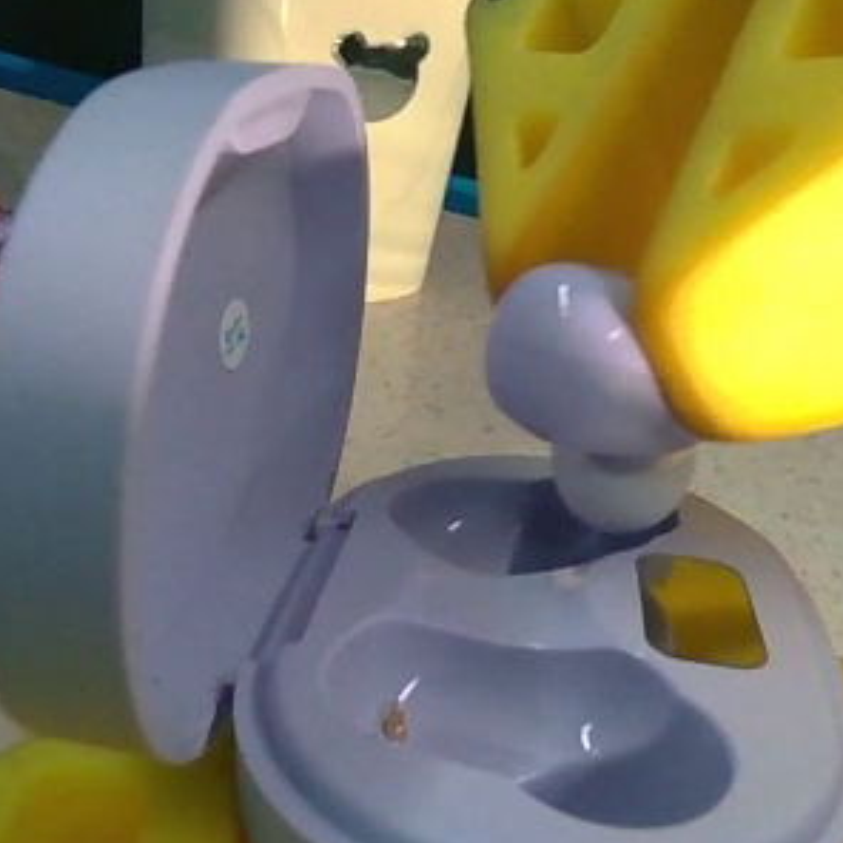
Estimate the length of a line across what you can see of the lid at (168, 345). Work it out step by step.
Real span ≈ 3.7 cm
Endpoints: (108, 742), (212, 64)
Span in the image = √((212 − 108)² + (742 − 64)²) = 686 px
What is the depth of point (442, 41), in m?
0.481
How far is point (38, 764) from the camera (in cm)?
6.8
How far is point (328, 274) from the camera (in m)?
0.094
